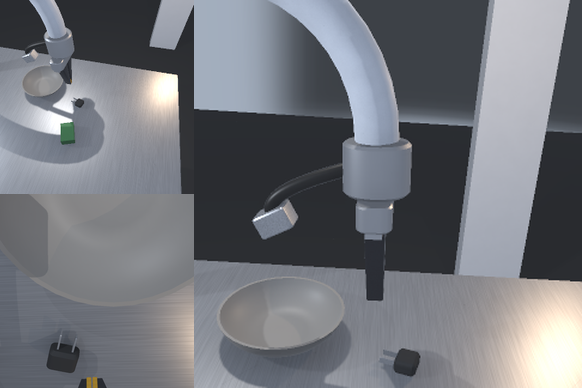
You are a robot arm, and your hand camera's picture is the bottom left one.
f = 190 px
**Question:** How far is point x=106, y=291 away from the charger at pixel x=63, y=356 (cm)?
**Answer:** Approximately 7.7 centimetres.

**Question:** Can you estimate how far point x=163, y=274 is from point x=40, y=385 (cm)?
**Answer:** It comes to 17.1 centimetres.

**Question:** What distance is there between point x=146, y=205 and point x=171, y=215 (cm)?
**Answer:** Estimated: 1.6 centimetres.

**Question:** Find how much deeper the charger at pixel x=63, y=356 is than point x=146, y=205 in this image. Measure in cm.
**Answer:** Close to 4.5 centimetres.

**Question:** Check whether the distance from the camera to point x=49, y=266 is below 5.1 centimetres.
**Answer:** No.

